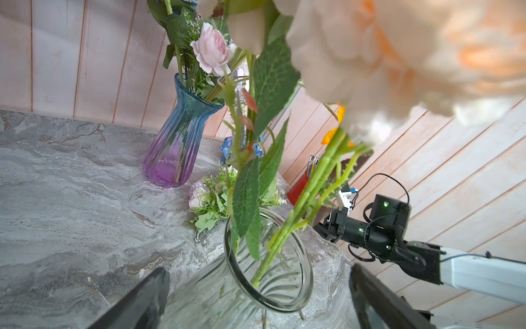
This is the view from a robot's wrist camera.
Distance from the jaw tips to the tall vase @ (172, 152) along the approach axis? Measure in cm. 29.2 centimeters from the fingertips.
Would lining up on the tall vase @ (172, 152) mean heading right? no
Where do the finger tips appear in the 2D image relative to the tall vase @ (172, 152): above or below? In the 2D image, the finger tips are below the tall vase @ (172, 152).
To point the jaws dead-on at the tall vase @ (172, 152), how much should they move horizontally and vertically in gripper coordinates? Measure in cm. Move 17.8 centimeters to the left and 5.7 centimeters down.
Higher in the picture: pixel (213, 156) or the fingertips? Pixel (213, 156) is higher in the picture.
